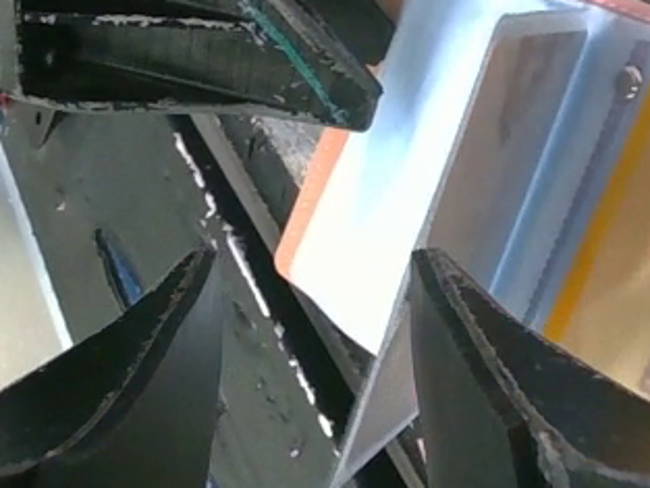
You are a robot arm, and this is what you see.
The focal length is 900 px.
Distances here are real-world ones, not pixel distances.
- How far is the spot at (34,432) away from the spot at (106,196)?
- 28.4 cm or so.
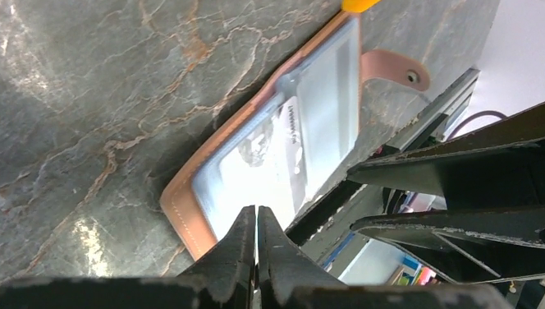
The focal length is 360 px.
- How far is the spot at (493,192) away from the spot at (539,246)?
- 5.0 cm or so.
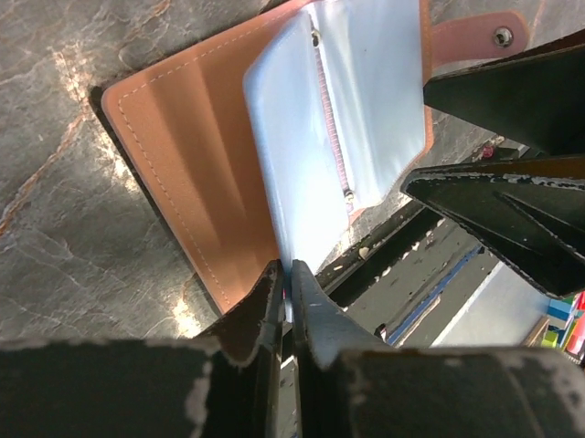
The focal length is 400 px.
- How far is the spot at (25,315) away from the spot at (559,175)?
- 17.2 cm or so.
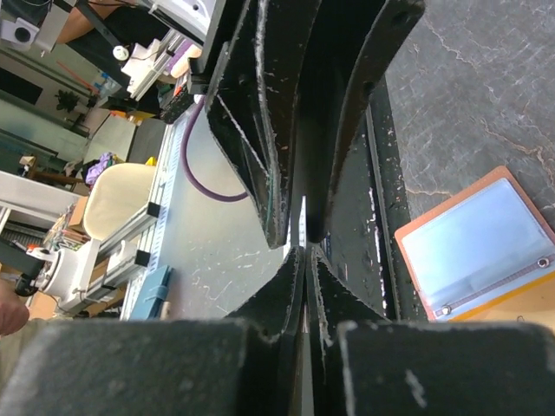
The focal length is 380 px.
- How far is the spot at (499,200) away from the spot at (523,179)?
- 2.5 cm or so.
